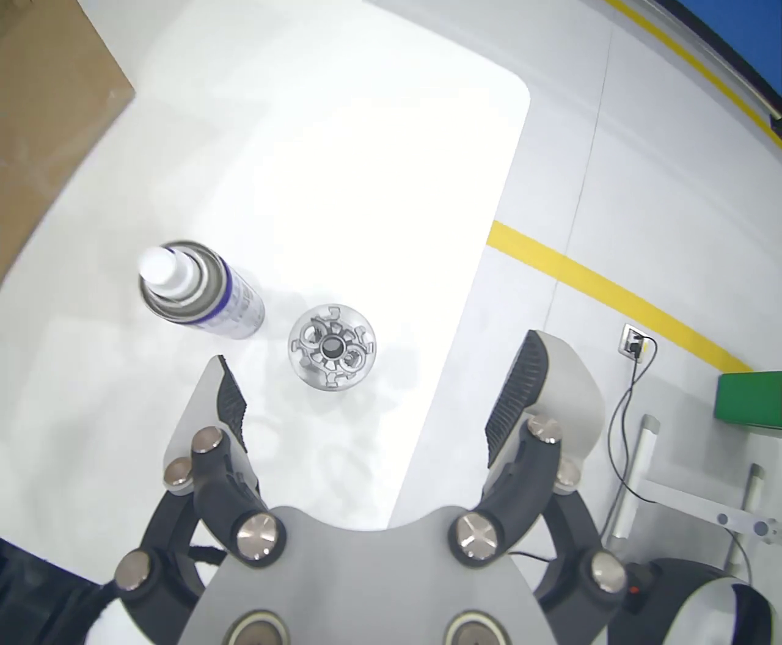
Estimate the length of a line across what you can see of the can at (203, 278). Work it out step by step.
Real span ~ 4.1 cm
Opposite edges: (191, 327), (211, 250)
Span in the image = sqrt((211 - 191)**2 + (327 - 250)**2) = 80 px
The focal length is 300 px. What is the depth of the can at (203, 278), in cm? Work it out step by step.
Depth = focal length * real span / span in the image = 300 * 4.1 / 80 = 15.4 cm
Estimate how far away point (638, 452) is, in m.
0.937
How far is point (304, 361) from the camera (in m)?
0.187
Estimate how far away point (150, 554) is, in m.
0.064
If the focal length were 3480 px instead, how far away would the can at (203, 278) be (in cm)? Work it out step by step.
Depth = focal length * real span / span in the image = 3480 * 4.1 / 80 = 178.3 cm
